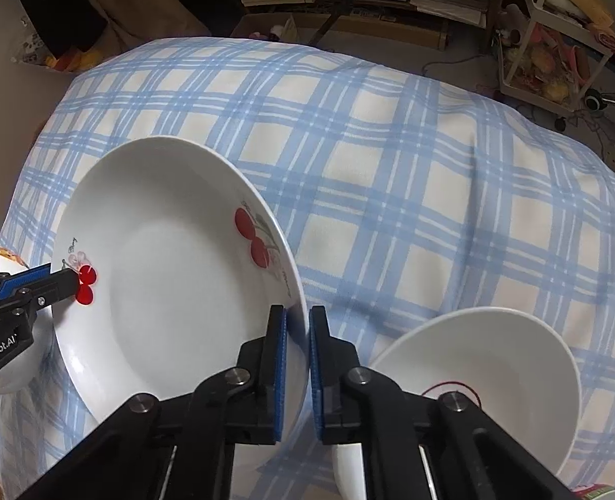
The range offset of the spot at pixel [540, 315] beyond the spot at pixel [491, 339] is 2.2 centimetres.
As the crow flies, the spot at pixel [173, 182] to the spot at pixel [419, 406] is 14.6 centimetres.
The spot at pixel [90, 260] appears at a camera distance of 17.2 centimetres.
